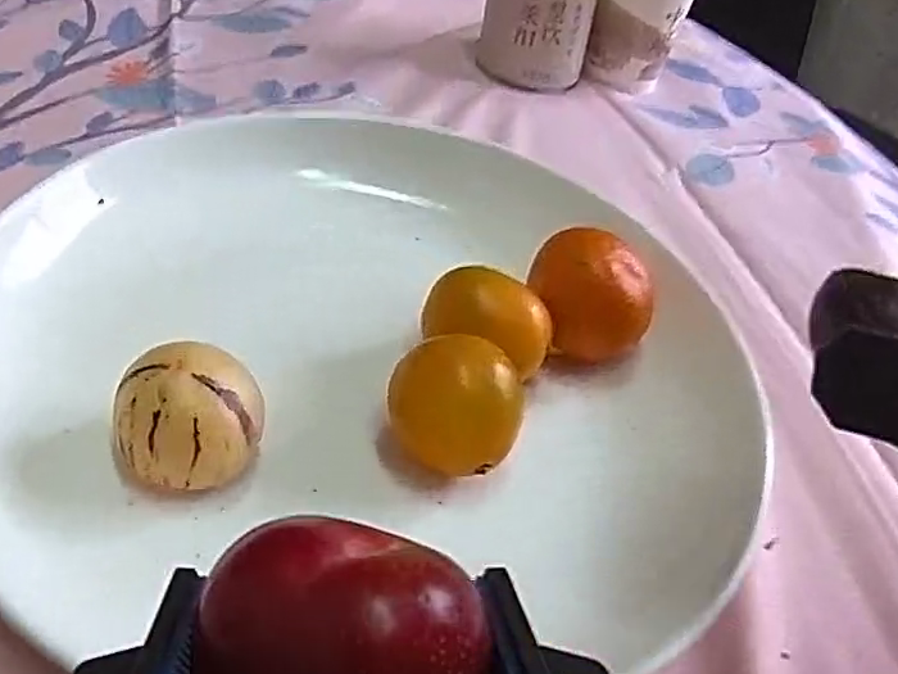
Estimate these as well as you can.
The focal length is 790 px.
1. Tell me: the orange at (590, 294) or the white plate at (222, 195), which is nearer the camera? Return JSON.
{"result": "orange"}
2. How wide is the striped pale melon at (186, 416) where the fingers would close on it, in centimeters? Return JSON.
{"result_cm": 4}
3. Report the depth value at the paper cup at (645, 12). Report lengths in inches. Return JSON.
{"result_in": 16}
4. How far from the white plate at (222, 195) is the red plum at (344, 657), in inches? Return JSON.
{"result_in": 9}
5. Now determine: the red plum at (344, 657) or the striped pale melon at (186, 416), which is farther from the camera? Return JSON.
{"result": "striped pale melon"}
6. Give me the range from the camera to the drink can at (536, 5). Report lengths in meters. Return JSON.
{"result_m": 0.40}
